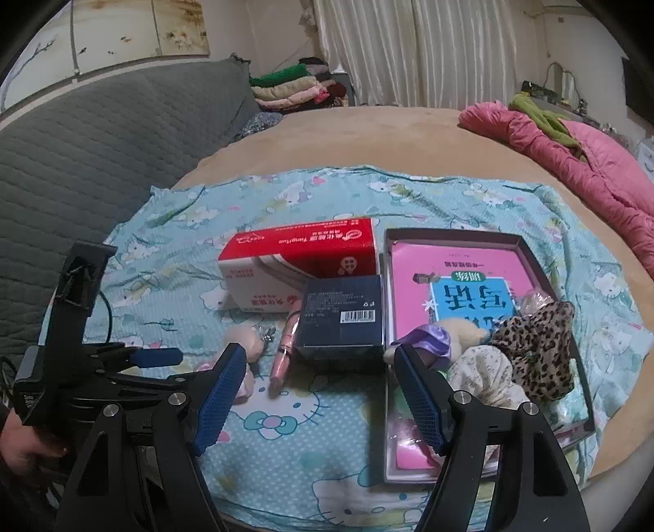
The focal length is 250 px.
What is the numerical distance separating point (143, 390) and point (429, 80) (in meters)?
3.052

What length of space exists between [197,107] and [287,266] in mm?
1203

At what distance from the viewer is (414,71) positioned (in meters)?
1.826

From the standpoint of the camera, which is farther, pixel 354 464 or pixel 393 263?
pixel 393 263

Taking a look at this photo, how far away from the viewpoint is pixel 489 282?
0.913 feet

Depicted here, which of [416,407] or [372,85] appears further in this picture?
[372,85]

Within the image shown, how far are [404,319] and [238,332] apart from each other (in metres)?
0.175

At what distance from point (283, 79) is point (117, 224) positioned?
1594mm

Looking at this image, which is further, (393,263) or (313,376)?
(393,263)

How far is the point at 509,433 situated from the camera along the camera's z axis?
0.056 m

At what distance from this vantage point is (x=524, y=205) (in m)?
0.399

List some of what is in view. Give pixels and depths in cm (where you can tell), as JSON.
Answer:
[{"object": "pink quilt", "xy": [572, 164]}, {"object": "shallow tray", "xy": [462, 234], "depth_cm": 32.1}, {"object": "leopard-print scrunchie", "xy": [540, 348]}, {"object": "dark blue box", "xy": [341, 319], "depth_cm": 21.1}, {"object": "pink-dressed bear", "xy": [241, 340]}, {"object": "grey padded headboard", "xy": [102, 143]}]

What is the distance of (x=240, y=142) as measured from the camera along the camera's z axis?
3.331 ft

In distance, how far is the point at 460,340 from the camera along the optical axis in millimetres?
189

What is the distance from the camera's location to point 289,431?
19.9cm

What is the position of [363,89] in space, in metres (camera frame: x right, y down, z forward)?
(0.434, -2.009, 2.073)

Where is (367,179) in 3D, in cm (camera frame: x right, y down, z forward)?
(10.1, -22.8, 53.6)

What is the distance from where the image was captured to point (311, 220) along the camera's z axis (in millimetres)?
451
